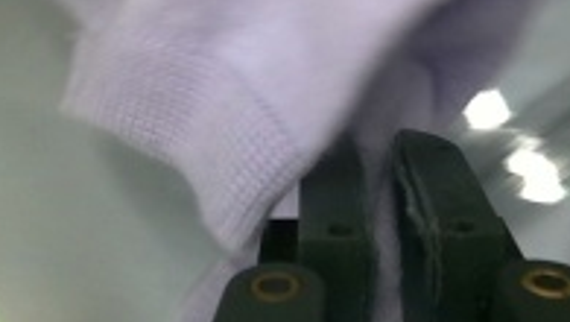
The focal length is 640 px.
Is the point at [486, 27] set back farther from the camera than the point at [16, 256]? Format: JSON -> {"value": false}
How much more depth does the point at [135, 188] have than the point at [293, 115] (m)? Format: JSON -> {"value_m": 0.056}
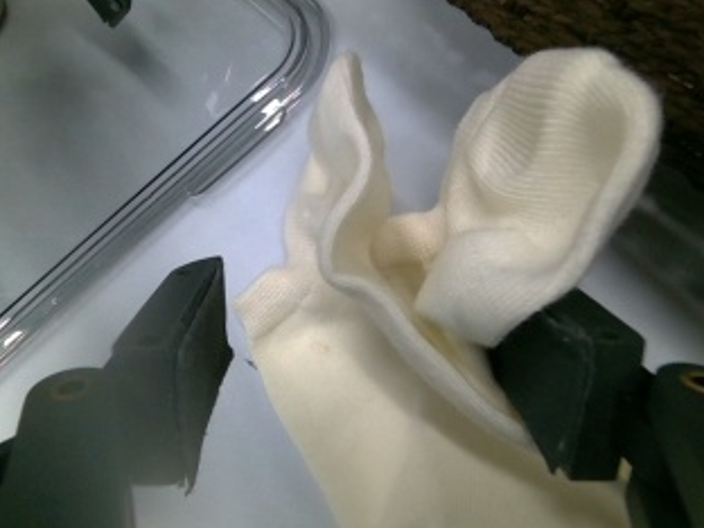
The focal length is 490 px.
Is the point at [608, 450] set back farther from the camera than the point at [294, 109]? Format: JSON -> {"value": false}
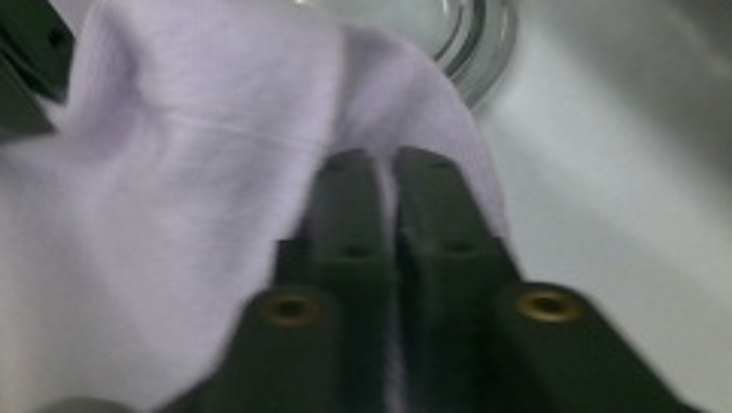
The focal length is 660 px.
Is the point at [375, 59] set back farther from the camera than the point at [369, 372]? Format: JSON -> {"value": true}
